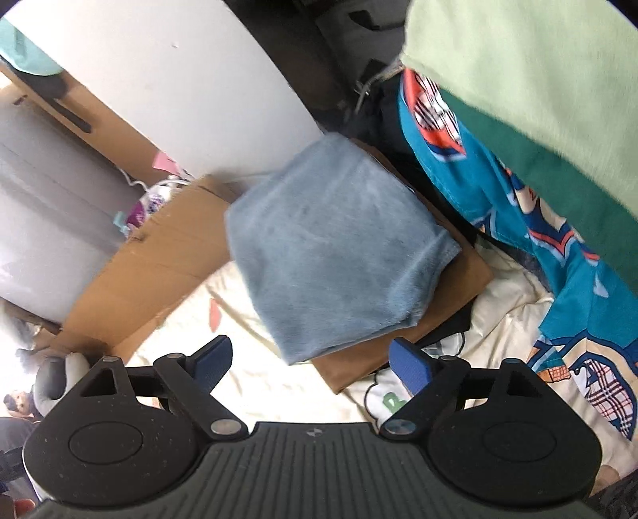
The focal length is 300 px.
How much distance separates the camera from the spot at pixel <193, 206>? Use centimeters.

51.3 cm

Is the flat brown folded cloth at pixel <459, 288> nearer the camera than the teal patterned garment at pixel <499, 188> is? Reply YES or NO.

NO

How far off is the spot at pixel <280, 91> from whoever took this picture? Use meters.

0.446 m

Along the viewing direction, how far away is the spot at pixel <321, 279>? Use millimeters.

365 mm

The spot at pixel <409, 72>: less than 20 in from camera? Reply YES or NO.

YES

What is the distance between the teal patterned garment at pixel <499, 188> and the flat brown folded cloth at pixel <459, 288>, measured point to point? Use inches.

5.5 in

